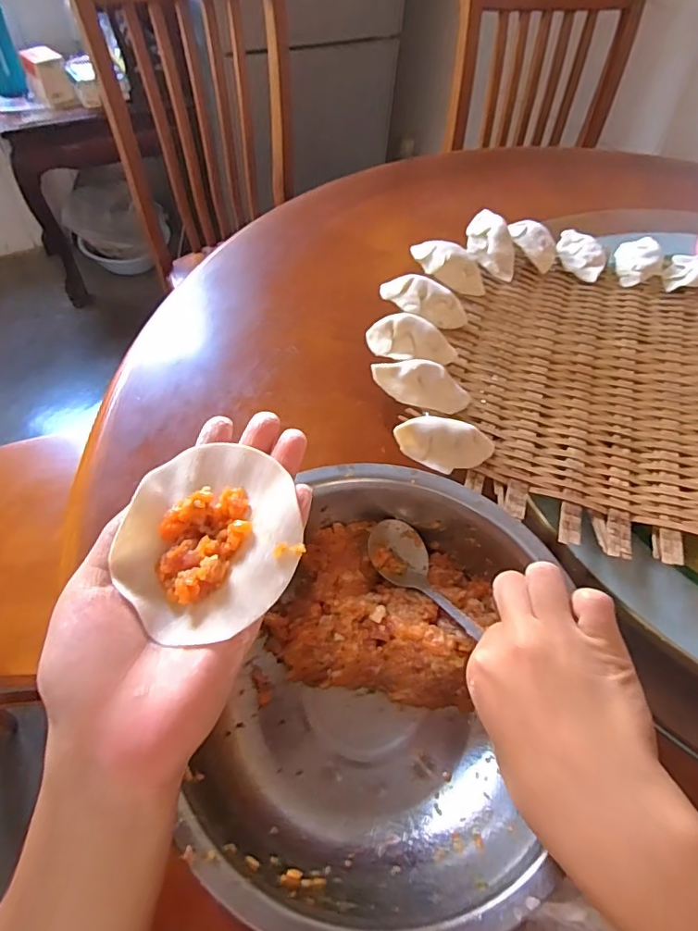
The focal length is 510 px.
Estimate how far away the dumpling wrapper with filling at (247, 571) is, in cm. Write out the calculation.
Opposite edges: (205, 445), (205, 646)
True size ≈ 8.3 cm
Apparent size = 646 − 445 = 201 px
Distance = focal length × true size / apparent size = 510 × 8.3 / 201 = 21.1 cm
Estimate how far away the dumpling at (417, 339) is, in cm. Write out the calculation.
Opposite edges: (366, 343), (456, 353)
True size ≈ 7.4 cm
Apparent size = √((456 − 366)² + (353 − 343)²) = 91 px
Distance = focal length × true size / apparent size = 510 × 7.4 / 91 = 41.5 cm
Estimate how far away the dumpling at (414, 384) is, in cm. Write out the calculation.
Opposite edges: (371, 372), (470, 397)
True size ≈ 7.7 cm
Apparent size = √((470 − 371)² + (397 − 372)²) = 102 px
Distance = focal length × true size / apparent size = 510 × 7.7 / 102 = 38.5 cm
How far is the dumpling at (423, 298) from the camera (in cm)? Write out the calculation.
Opposite edges: (383, 283), (466, 323)
True size ≈ 8.1 cm
Apparent size = √((466 − 383)² + (323 − 283)²) = 92 px
Distance = focal length × true size / apparent size = 510 × 8.1 / 92 = 44.9 cm
